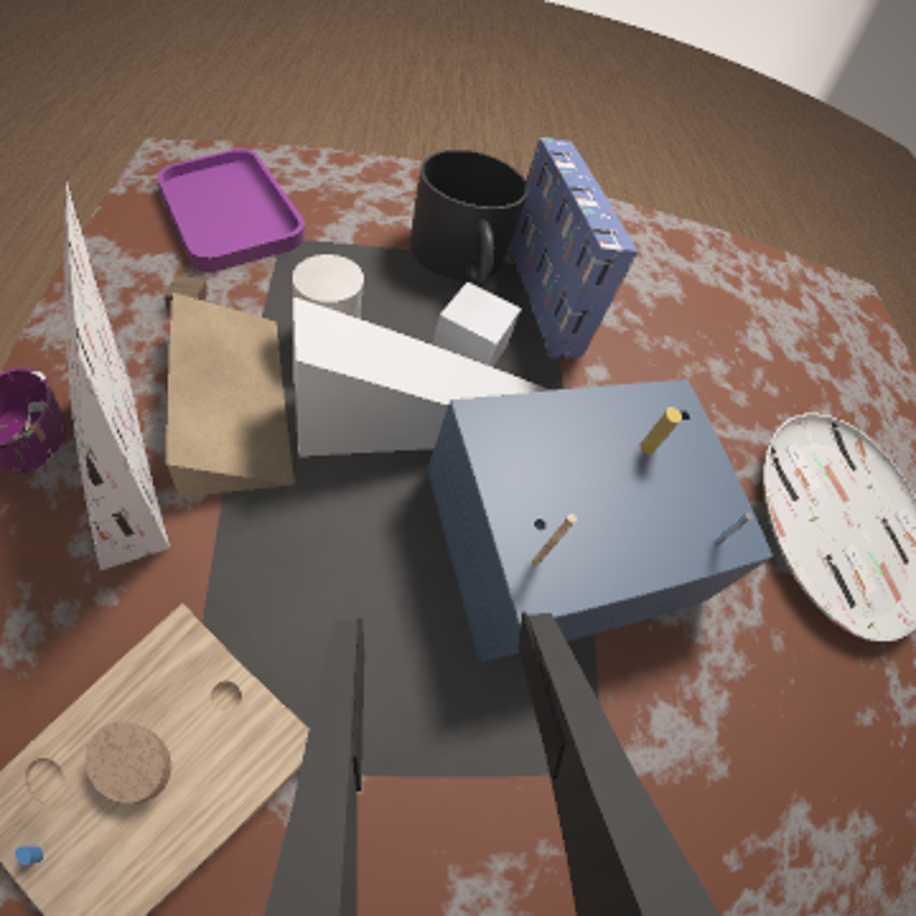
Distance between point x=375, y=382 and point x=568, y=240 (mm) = 201
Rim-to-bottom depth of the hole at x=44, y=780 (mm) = 6
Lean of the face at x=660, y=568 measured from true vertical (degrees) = 90
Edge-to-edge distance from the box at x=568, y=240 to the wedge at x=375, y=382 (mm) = 33
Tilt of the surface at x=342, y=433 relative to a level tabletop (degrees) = 90
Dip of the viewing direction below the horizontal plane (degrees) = 56
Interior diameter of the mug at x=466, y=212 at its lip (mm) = 87
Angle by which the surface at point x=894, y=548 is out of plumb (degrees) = 89
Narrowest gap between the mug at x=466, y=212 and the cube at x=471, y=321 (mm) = 16
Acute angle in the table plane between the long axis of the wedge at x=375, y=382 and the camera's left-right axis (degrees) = 11
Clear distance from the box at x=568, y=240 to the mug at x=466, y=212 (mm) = 7
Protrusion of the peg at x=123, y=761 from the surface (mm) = 18
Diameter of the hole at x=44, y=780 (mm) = 25
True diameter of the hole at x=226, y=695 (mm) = 16
